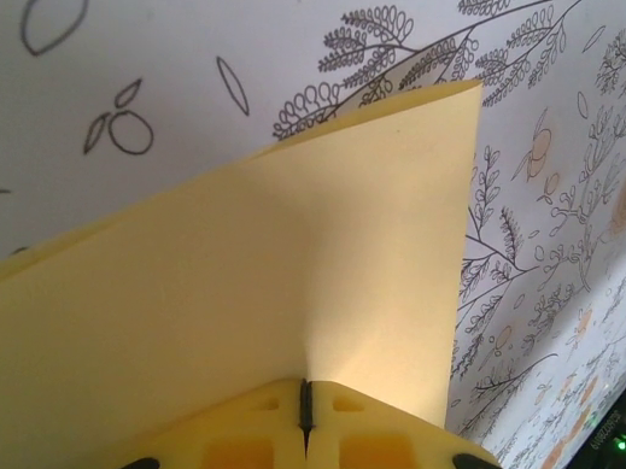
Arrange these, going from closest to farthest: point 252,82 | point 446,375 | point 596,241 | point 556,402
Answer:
point 252,82 < point 446,375 < point 596,241 < point 556,402

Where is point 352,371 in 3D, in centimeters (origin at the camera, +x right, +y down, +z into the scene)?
(0.9, 3.0, 10.3)

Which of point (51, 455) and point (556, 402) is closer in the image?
point (51, 455)

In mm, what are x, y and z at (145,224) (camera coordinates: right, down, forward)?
(-21, -1, 59)

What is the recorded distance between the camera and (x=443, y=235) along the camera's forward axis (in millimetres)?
105

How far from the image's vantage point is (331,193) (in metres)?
0.08

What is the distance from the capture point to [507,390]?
7.44 inches

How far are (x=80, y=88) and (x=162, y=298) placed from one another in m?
0.03

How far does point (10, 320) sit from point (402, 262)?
7.1cm

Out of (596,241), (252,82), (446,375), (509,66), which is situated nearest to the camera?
(252,82)

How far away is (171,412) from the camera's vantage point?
7.3cm

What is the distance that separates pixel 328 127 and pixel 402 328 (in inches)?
2.19

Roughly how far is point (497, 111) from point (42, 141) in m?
0.09

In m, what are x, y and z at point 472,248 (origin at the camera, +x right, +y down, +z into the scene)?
(0.041, 0.004, 0.122)

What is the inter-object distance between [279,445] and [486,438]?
0.522 feet

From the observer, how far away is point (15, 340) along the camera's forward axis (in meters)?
0.05

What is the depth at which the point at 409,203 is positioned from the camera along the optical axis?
9.3 centimetres

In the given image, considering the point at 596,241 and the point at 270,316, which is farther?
the point at 596,241

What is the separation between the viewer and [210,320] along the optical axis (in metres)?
0.07

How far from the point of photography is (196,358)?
7.2cm

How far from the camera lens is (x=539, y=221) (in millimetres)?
146

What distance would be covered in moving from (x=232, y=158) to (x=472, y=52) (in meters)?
0.06

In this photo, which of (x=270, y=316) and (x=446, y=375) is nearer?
(x=270, y=316)
